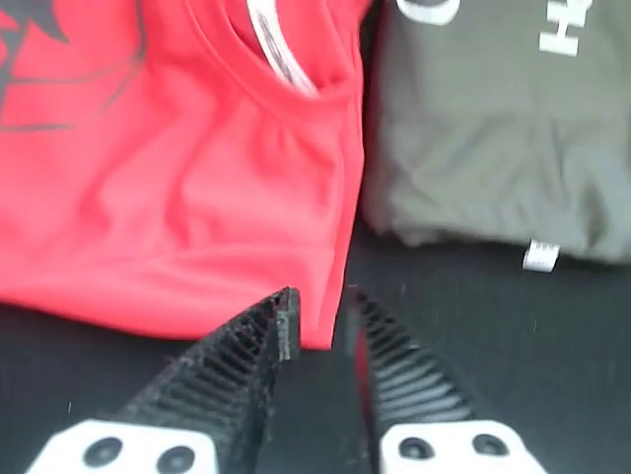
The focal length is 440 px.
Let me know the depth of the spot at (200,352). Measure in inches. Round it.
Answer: That's 4 inches.
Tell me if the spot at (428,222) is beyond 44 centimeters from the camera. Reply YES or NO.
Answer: NO.
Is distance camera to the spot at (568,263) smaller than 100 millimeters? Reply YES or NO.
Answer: NO.
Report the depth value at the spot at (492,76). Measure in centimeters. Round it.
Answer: Depth: 19 centimeters.
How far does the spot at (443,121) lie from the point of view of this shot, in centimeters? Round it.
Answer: Approximately 19 centimeters.
